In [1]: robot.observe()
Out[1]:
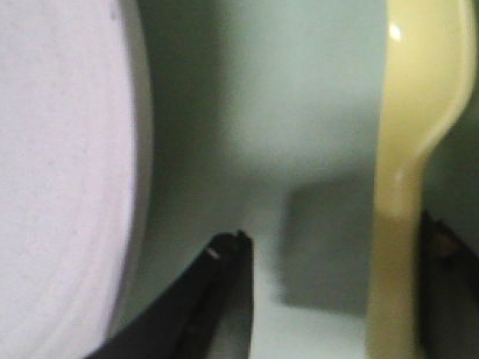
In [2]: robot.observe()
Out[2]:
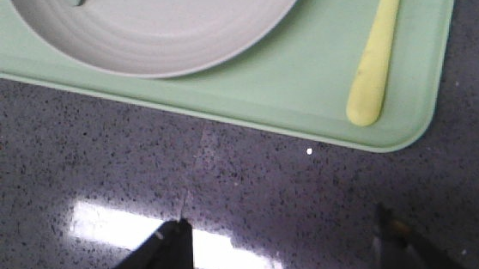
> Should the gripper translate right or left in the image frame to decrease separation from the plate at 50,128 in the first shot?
left
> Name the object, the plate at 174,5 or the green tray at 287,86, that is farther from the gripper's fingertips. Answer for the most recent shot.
the plate
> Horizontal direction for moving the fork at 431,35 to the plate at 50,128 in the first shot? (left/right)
left
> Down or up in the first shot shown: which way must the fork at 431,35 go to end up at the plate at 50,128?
down
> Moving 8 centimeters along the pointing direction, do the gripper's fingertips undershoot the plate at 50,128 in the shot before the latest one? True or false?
false
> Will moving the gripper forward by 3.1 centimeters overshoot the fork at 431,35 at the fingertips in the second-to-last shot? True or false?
true
